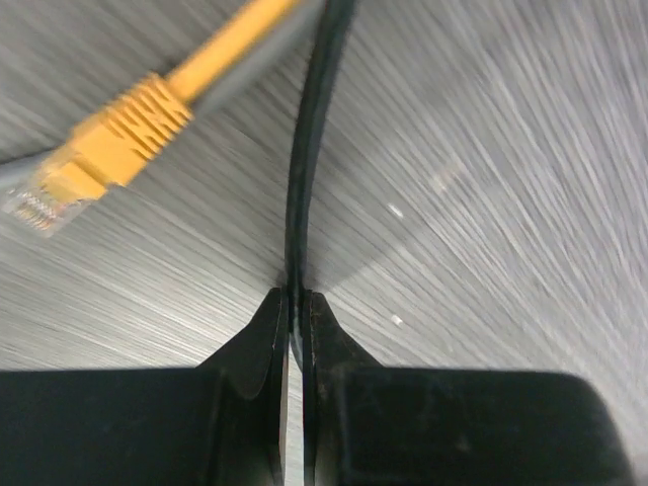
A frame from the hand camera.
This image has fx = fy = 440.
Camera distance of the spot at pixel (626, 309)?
191 mm.
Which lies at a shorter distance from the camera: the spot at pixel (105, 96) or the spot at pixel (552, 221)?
The spot at pixel (105, 96).
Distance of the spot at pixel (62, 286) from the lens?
135 mm.
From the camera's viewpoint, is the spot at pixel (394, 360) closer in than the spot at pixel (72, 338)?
Nope.
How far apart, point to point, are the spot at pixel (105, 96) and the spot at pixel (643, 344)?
248 mm.
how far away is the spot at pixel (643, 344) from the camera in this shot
215 mm.
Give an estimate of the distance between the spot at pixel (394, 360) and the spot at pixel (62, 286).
135 mm.
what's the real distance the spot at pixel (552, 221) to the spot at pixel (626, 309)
78 mm.
